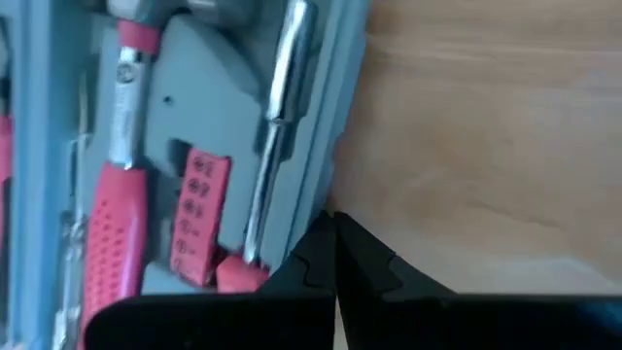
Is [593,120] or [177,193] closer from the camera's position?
[593,120]

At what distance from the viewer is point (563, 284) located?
0.292 ft

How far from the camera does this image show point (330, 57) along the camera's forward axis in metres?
0.088

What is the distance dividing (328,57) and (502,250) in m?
0.076

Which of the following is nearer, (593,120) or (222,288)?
(593,120)

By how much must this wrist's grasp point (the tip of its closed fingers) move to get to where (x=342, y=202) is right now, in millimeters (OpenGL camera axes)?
(1, 9, -3)

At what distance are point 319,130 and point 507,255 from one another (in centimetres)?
6.7

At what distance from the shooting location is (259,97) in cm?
9.8

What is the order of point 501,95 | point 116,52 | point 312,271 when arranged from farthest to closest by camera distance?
point 116,52 → point 501,95 → point 312,271

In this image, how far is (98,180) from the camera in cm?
12.1

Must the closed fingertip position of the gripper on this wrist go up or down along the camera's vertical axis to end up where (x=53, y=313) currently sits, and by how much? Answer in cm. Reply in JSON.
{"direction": "down", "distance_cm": 4.9}

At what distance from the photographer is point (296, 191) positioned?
0.095 m

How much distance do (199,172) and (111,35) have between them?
0.212 feet

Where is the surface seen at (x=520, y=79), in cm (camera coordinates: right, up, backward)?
(5.8, 2.7, -8.7)

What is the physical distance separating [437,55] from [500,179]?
1.61 inches

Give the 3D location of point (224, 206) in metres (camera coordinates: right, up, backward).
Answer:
(-0.029, -0.010, -0.106)

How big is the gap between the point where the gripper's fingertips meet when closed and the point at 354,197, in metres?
0.012

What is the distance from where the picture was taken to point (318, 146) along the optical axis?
93 mm

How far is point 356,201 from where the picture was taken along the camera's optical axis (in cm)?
11.0

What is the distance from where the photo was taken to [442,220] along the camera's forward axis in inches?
3.91

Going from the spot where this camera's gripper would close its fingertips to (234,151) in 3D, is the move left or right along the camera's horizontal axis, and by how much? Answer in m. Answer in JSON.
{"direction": "left", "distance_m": 0.035}

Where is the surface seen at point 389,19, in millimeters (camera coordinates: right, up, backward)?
(25, 49, -98)

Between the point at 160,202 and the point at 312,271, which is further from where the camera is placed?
the point at 160,202

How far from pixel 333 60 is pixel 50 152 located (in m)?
0.126

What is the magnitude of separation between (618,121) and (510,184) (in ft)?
0.093

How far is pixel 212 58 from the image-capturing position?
0.329ft

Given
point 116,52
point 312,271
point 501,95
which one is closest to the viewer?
point 312,271
